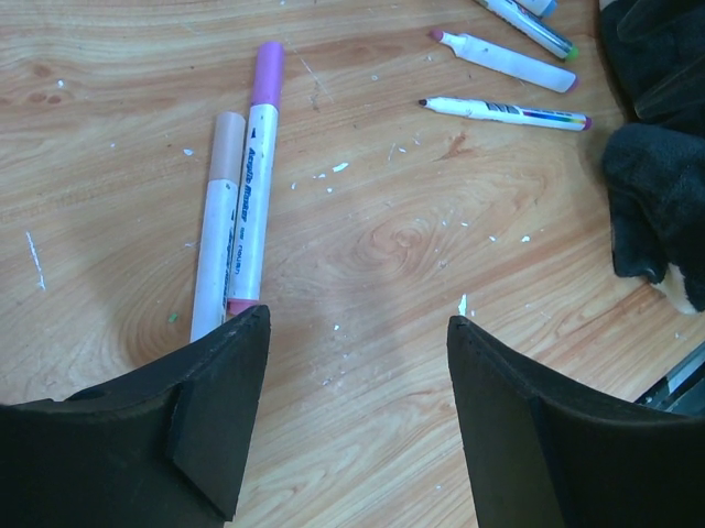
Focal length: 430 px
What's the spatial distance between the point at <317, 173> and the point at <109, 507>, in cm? 16.8 cm.
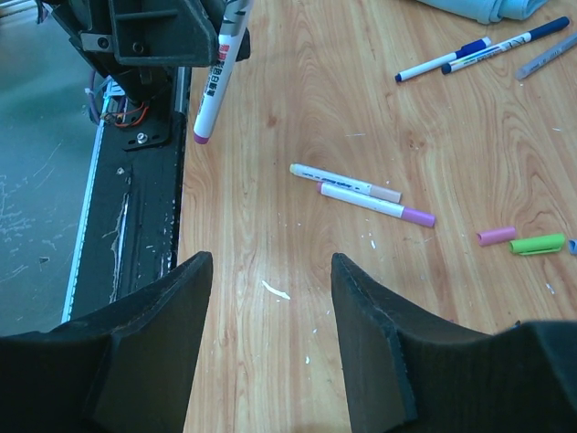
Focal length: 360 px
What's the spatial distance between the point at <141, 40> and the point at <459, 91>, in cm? 34.4 cm.
